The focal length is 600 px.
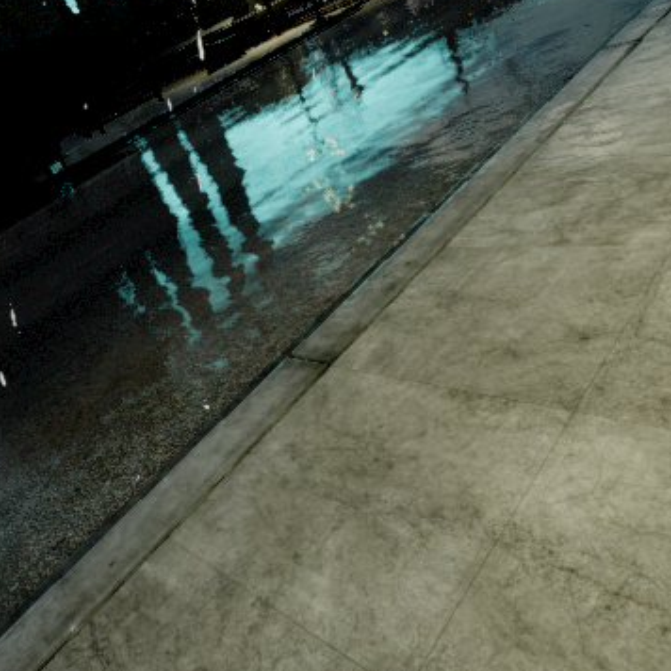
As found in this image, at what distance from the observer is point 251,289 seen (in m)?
5.29

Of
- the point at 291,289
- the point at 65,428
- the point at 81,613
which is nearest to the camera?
the point at 81,613

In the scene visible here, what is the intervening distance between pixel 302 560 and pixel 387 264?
7.38 feet

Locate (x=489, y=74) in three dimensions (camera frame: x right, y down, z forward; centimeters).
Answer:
(199, -353, 842)

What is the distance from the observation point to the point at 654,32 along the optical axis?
6269mm

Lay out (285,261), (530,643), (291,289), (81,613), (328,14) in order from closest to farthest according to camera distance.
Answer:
(530,643) < (81,613) < (291,289) < (285,261) < (328,14)

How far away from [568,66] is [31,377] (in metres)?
6.83

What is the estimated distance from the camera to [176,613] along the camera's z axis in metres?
2.30

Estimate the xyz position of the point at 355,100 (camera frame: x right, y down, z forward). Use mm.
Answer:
(284, -4038, 10356)

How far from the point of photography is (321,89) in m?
12.7

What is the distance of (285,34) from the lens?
1099 inches

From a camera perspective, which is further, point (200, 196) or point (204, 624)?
point (200, 196)

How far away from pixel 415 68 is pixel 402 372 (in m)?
9.00

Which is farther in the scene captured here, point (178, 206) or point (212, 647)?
point (178, 206)

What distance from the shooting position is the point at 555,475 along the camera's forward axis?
2.32 metres

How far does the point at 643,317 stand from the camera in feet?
9.45

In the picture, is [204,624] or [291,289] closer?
[204,624]

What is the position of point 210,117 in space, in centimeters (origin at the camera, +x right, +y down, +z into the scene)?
(-348, -600, 1596)

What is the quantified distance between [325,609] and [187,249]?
17.9 ft

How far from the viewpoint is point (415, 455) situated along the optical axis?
8.57ft

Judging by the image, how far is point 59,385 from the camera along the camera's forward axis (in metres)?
5.03

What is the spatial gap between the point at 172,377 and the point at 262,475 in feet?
6.22

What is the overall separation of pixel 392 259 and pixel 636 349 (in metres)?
1.74
